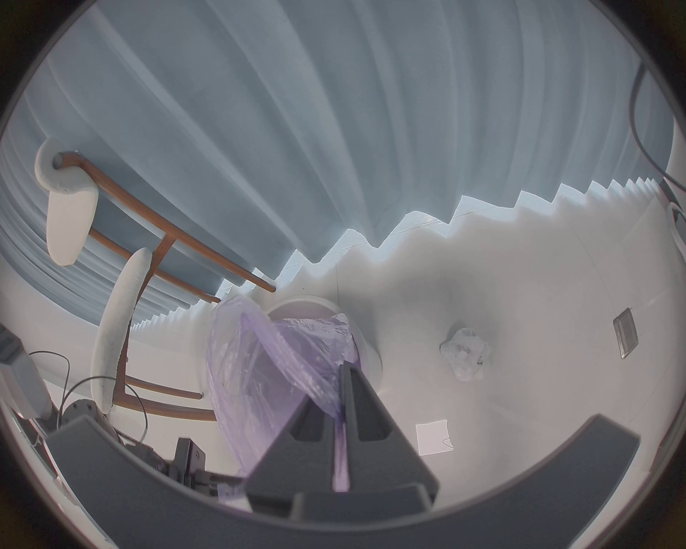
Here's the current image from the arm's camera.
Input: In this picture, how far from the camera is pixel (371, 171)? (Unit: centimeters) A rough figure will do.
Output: Its depth is about 36 cm.
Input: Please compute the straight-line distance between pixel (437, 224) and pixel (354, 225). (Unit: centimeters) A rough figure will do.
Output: About 26 cm apart.
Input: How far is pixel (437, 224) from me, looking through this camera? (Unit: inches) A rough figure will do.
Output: The depth is 21 in.
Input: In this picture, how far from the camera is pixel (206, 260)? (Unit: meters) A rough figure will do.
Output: Roughly 0.46 m from the viewpoint.
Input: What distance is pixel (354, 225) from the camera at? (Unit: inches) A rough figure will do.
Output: The camera is 21 in from pixel (354, 225).
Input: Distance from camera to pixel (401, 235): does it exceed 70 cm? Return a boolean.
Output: False
